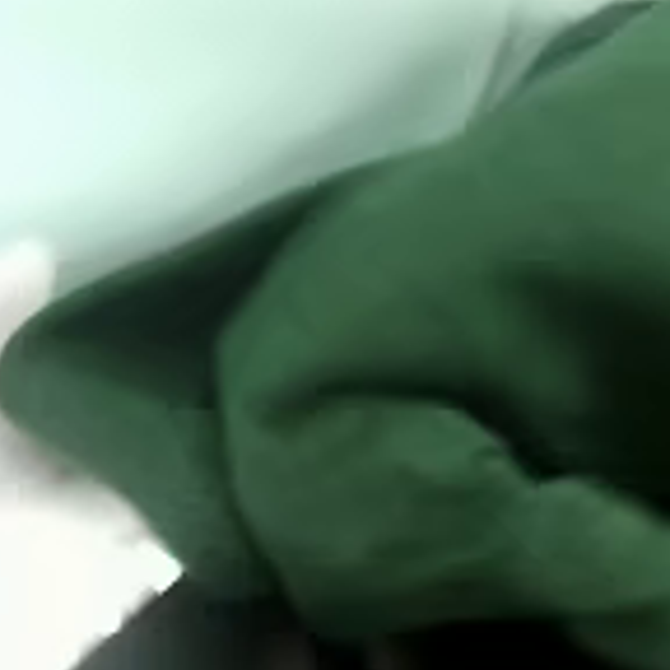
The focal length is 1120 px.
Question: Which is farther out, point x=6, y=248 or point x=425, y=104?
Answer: point x=425, y=104

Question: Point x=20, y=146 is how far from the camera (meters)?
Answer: 0.141

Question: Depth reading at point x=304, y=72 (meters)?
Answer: 0.160

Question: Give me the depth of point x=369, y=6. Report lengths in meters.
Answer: 0.161

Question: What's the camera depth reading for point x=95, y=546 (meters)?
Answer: 0.172

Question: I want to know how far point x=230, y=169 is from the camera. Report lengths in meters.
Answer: 0.159

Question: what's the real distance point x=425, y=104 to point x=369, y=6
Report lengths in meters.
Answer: 0.019

